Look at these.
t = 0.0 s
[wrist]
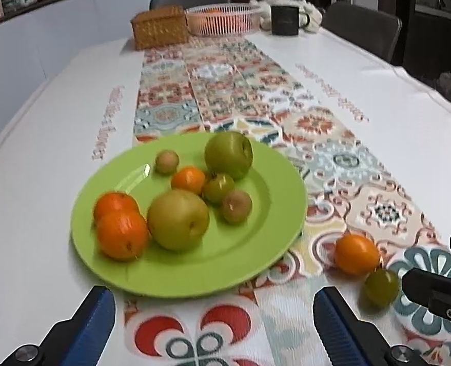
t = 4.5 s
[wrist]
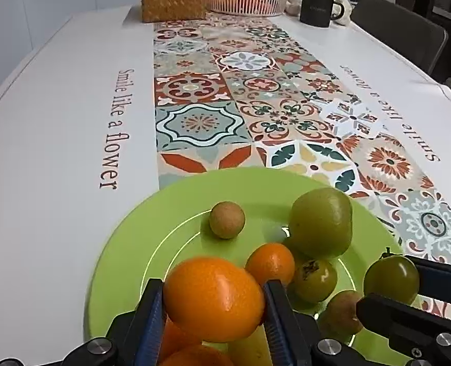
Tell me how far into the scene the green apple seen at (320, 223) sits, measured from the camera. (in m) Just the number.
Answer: 0.197
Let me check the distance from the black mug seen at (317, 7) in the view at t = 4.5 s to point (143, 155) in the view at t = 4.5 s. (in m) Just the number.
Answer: 0.685
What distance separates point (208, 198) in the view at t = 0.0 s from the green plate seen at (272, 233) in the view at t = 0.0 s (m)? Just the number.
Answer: 0.071
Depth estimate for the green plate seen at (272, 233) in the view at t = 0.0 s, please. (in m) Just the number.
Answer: 0.253
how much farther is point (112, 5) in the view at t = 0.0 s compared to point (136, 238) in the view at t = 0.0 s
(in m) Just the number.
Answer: 1.411
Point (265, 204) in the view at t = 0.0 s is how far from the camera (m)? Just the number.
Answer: 0.291
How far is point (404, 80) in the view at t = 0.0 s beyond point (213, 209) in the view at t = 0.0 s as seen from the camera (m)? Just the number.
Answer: 0.296
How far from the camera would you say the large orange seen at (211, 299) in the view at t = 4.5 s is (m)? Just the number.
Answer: 0.098
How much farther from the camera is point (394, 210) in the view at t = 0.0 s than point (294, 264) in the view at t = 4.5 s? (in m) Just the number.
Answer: 0.091
